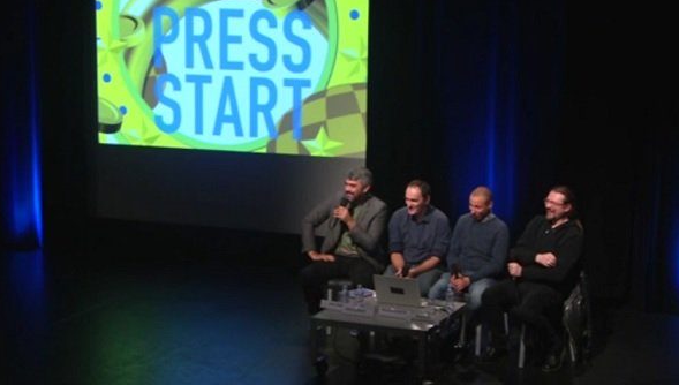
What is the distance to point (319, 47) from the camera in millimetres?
7880

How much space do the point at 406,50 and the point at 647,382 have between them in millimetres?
2972

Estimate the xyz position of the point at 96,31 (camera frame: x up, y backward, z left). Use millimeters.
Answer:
(1290, -8738, 1951)

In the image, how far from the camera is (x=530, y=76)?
728 centimetres

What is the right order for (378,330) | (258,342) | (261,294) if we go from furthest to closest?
(261,294)
(258,342)
(378,330)

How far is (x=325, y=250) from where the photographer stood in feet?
22.3

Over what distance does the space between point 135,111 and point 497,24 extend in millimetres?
2994

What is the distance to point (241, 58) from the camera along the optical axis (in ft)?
26.6

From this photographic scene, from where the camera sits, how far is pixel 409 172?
7.70m

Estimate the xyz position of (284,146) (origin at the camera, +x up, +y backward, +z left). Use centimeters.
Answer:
(34, -814, 41)

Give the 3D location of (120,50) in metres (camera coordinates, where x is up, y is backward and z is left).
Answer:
(1.12, -8.60, 1.73)

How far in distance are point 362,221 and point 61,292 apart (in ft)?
7.77

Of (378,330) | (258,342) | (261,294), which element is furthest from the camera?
(261,294)

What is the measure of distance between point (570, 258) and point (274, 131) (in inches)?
113

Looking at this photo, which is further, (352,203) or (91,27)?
(91,27)

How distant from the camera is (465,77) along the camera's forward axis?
24.6 feet

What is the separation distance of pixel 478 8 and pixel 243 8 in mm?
1807

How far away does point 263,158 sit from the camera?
827 cm

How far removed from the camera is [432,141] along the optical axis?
25.0 ft

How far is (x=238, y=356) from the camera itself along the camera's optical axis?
610 centimetres

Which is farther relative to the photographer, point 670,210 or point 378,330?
point 670,210

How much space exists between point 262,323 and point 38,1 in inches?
147
